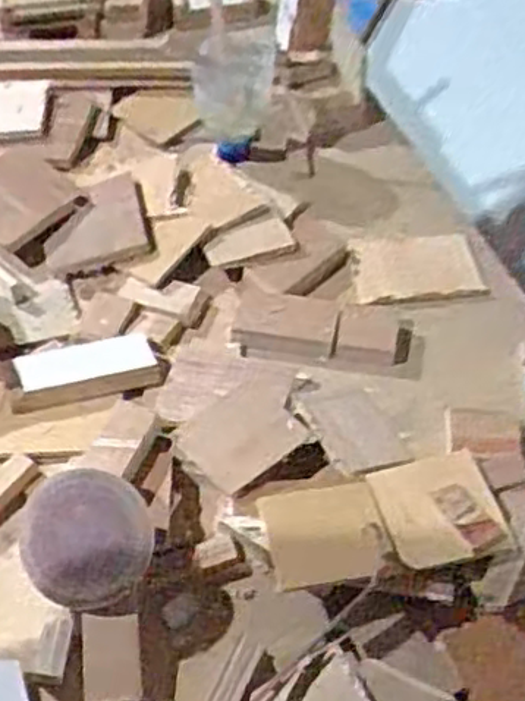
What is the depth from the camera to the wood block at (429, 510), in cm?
56.5
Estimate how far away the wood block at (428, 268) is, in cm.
68.6
